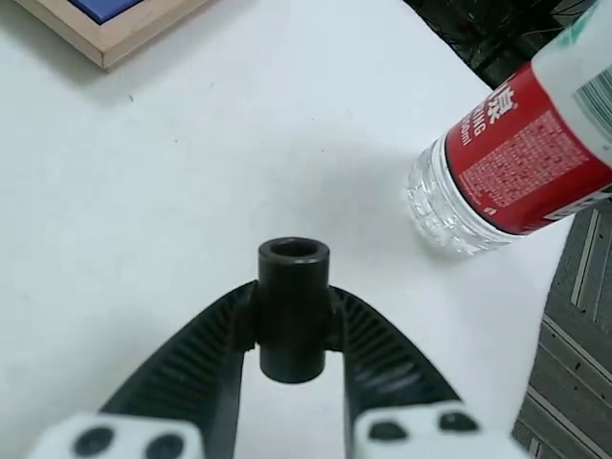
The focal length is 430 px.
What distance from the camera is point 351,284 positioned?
7.69 inches

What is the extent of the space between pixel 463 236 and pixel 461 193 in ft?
0.082

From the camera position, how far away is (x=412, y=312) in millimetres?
203

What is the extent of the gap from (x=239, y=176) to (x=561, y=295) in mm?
1385

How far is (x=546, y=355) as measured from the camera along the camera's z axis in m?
1.192

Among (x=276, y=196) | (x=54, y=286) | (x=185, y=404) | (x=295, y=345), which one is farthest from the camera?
(x=276, y=196)

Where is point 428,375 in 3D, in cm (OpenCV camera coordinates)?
(2.4, 3.1, 9.2)

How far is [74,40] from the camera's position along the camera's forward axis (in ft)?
0.558

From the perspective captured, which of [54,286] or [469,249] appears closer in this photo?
[54,286]

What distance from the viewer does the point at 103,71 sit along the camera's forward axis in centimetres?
18.7

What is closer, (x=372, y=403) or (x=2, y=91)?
(x=372, y=403)

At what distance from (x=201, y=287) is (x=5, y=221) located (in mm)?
70

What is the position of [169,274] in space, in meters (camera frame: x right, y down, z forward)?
(-0.056, 0.017, 0.165)

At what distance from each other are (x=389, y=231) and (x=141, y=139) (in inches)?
4.81

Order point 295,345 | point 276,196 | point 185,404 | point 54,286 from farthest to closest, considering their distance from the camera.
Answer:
point 276,196, point 54,286, point 295,345, point 185,404

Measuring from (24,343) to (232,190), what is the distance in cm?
9.4

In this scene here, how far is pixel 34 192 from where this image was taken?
0.514 feet

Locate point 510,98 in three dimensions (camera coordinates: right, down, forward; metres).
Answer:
(0.077, -0.052, 0.171)

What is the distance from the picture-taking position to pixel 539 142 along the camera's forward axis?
6.37 inches

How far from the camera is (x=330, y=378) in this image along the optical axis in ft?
0.572

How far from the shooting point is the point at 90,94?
18.0cm

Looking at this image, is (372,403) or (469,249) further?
(469,249)
